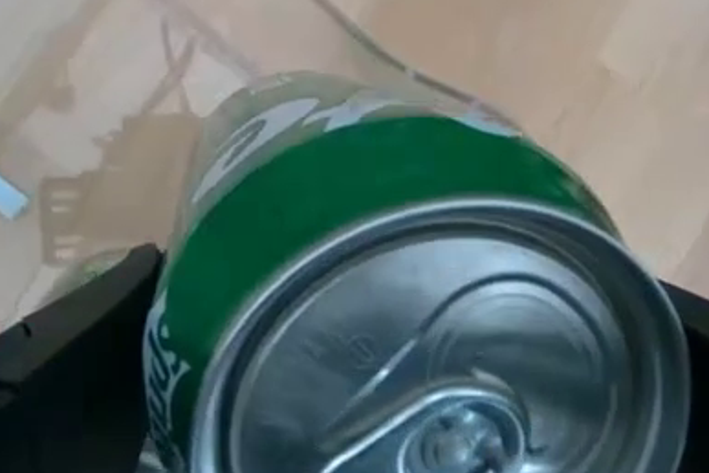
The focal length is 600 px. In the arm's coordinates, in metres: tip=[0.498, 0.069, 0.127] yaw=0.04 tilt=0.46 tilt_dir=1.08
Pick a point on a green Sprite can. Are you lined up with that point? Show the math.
Green Sprite can: pixel (416, 356)
Going straight down, the gripper lands at: (368, 281)
Error right in the picture: about -0.009 m (measured parallel to the ground, though from here the point appears right of the landing spot)
Error up in the picture: about -0.004 m
Picture right, in the arm's axes = (cos(yaw), sin(yaw)) = (cos(0.04), sin(0.04)) = (0.999, 0.040)
Picture up, in the arm's axes = (-sin(yaw), cos(yaw)) = (-0.040, 0.999)
Move = error right * picture right + error up * picture up = -0.009 * (0.999, 0.040) + (-0.004) * (-0.040, 0.999) = (-0.009, -0.004) m
New position = tip + move = (0.498, 0.069) + (-0.009, -0.004) = (0.489, 0.065) m
Length of the move = sqrt((-0.009)^2 + (-0.004)^2) = 0.010 m
Lined up (within 0.02 m)? 0.010 < 0.02, so yes
